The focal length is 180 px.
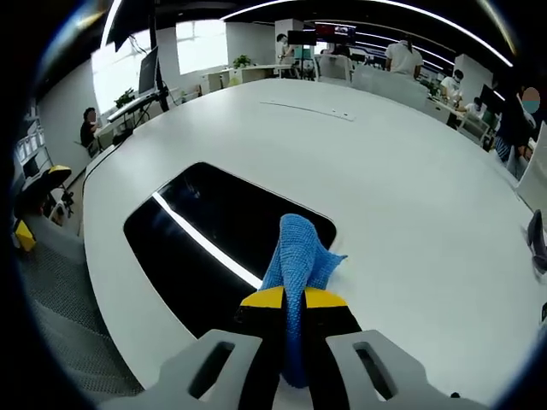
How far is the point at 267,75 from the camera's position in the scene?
335.9cm

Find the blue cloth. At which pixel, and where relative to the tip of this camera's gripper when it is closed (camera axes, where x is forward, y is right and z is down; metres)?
[295,256], offset (-0.015, -0.004, -0.024)

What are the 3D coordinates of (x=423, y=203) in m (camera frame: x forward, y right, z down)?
(0.190, 0.187, -0.005)

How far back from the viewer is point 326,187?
0.209 metres

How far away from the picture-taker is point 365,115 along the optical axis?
0.425m

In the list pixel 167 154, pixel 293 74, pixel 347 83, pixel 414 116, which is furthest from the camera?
pixel 293 74

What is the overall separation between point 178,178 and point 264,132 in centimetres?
17.9

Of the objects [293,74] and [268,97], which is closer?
[268,97]

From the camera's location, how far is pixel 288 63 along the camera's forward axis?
10.428 feet

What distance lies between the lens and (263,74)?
327.4cm

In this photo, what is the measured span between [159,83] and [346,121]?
90.2 cm

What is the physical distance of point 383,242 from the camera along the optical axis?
154mm

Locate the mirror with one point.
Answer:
(197,231)

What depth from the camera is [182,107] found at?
59.2 cm

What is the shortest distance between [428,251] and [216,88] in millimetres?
4942

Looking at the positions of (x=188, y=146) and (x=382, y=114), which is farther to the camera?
(x=382, y=114)

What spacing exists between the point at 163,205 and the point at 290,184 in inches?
6.29

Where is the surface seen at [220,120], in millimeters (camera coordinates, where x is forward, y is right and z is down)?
(391, -157, -215)

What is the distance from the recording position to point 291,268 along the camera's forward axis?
0.106m
